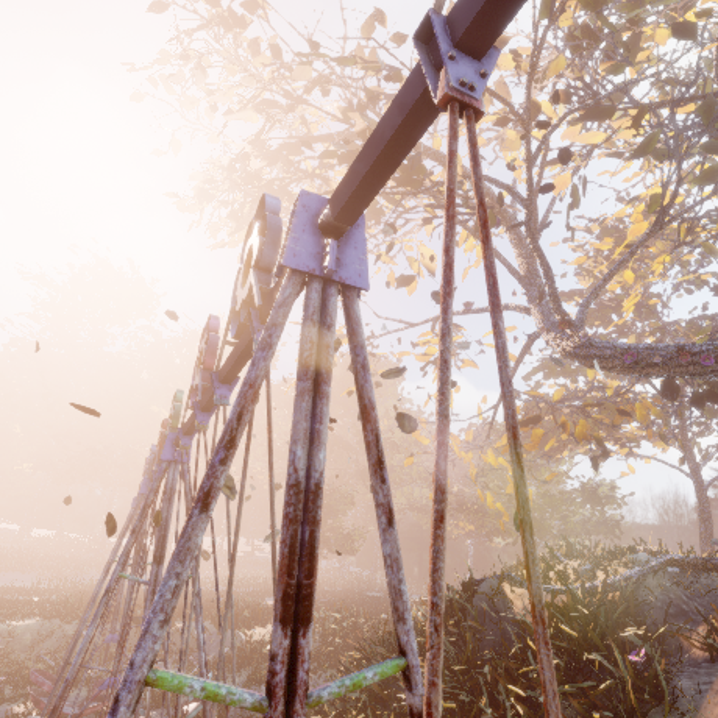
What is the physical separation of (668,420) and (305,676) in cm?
2353

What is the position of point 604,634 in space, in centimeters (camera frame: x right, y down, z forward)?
(467, 525, 902)

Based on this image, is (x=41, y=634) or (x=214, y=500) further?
(x=41, y=634)

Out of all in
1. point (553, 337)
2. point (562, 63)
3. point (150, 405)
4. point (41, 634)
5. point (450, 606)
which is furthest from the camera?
point (150, 405)

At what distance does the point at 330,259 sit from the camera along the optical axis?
2.27 meters

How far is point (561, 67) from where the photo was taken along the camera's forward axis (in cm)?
1348

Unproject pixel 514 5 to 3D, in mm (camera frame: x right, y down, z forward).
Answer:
(407, -916, 1360)

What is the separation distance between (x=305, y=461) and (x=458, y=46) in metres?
1.49

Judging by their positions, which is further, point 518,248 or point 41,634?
point 41,634

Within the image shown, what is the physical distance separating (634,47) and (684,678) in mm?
18781

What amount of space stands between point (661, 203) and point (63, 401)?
63962 mm

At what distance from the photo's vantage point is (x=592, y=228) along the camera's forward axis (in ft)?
135

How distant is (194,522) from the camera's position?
1750 millimetres

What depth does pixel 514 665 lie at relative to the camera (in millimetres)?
8976

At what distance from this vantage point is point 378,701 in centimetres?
1098

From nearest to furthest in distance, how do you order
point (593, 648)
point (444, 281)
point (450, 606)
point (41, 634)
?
1. point (444, 281)
2. point (593, 648)
3. point (450, 606)
4. point (41, 634)

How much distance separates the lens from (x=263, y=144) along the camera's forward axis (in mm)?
23287

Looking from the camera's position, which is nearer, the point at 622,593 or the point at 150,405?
the point at 622,593

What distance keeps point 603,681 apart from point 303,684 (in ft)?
28.1

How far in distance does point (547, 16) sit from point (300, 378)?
1234cm

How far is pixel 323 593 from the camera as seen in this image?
40176mm

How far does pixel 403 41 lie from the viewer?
50.2 feet

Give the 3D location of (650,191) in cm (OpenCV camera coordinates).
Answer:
(1006, -572, 1742)
